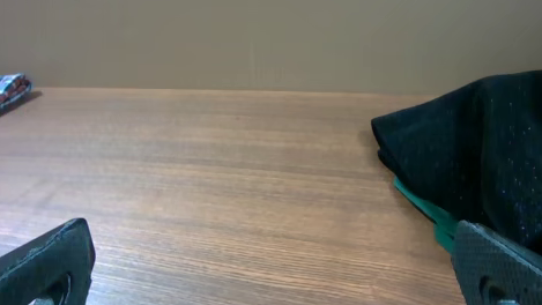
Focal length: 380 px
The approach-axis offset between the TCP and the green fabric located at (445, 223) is 18.8 cm.
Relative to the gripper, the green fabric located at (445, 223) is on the right.
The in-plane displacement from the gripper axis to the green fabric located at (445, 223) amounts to 14.5 cm to the right and 16.6 cm down.
